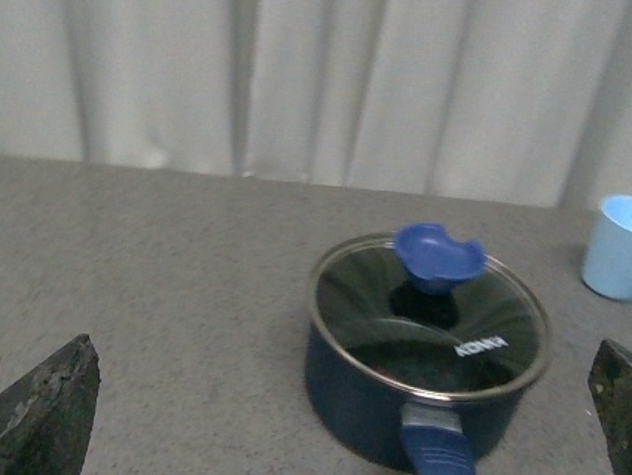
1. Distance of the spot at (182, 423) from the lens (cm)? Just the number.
41.4
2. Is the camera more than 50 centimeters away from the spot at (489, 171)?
Yes.
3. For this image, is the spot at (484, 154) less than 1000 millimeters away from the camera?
Yes.
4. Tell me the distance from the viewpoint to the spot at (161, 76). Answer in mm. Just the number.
661
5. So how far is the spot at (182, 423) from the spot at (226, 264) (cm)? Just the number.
19.5
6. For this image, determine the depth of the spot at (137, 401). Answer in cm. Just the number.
42.6
